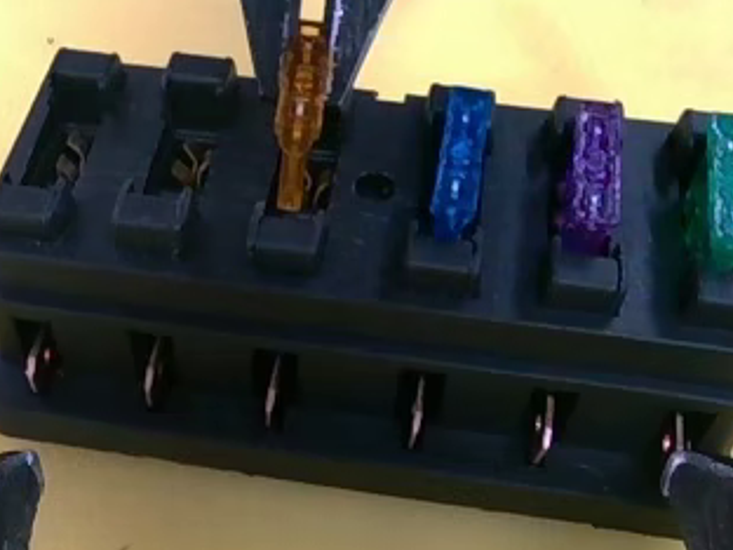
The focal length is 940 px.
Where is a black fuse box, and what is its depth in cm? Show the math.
Location: (175, 318)
Edges: (358, 488), (410, 96)
Size in pixels = √((410 - 358)² + (488 - 96)²) = 395 px
True size ≈ 5.1 cm
Depth = focal length · true size / size in pixels = 940 · 5.1 / 395 = 12.1 cm
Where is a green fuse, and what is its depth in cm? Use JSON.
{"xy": [722, 200], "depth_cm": 10.6}
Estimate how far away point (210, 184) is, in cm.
11.5
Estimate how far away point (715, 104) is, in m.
0.163
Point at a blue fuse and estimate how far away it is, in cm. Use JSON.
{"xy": [471, 106], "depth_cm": 11.3}
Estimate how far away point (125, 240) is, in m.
0.108
